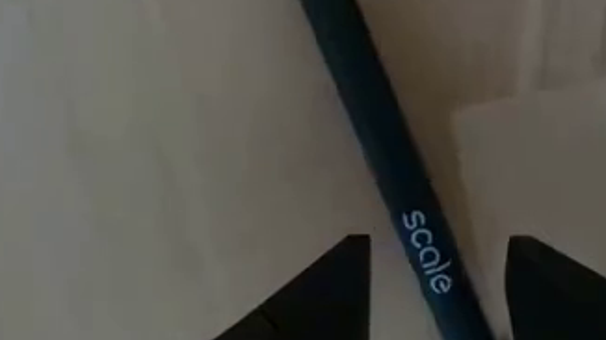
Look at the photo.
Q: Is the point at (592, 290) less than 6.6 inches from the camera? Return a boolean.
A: true
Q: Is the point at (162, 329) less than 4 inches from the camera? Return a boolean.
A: false
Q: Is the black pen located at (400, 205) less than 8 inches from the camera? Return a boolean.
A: true
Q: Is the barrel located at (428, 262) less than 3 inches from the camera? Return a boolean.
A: false
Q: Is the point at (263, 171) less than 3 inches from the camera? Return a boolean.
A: false
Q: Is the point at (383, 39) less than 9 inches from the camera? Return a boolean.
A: true
